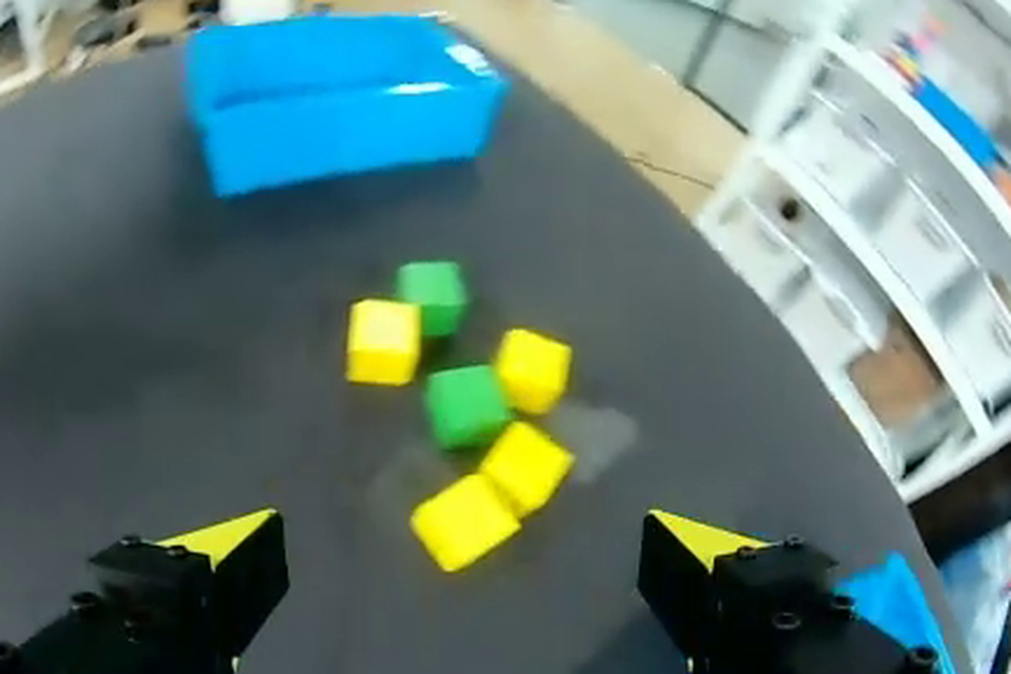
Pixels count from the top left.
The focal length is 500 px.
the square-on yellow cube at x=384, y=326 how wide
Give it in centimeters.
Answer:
3.4 centimeters
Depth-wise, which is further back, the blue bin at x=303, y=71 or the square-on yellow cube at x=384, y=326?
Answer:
the blue bin
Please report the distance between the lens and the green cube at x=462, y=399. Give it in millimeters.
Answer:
231 millimeters
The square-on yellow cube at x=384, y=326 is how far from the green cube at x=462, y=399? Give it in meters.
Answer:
0.053 meters
